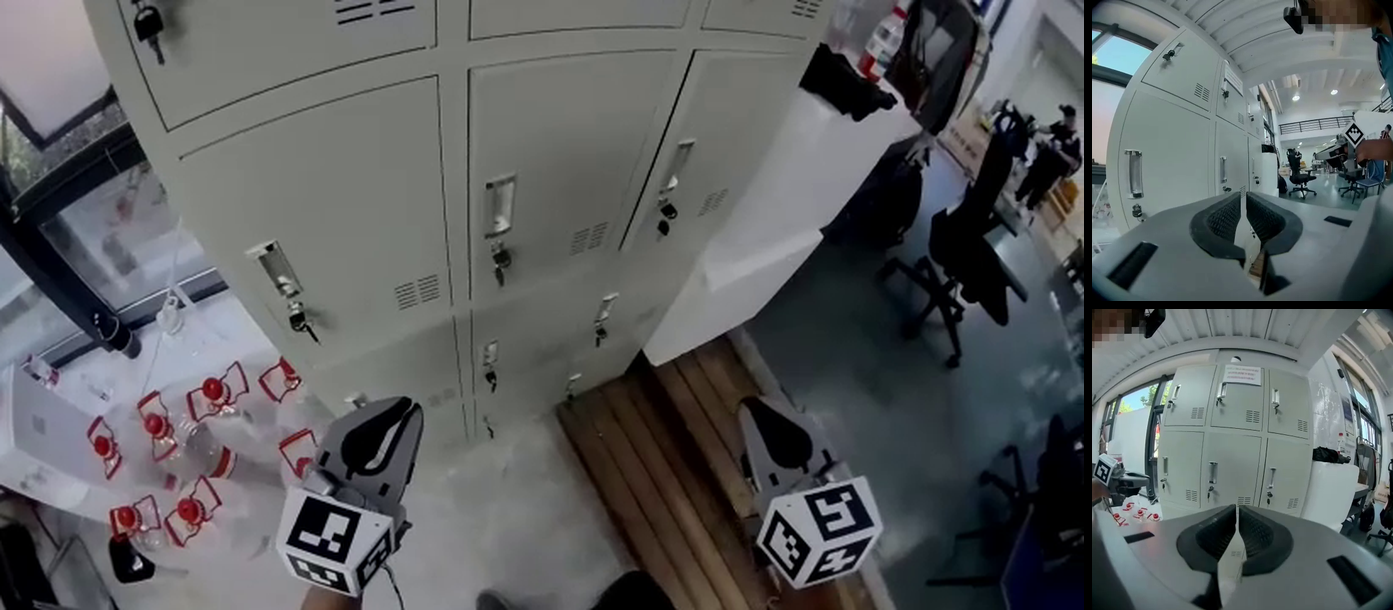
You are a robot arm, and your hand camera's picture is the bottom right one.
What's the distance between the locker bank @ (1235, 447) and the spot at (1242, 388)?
33.7 centimetres

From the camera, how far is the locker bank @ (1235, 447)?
46.5 centimetres

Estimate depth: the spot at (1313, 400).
48.3 centimetres

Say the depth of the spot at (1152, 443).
113.6 centimetres

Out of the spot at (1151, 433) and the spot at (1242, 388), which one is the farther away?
The spot at (1151, 433)

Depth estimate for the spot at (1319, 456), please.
49.0 centimetres

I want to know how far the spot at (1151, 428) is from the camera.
107.0 centimetres

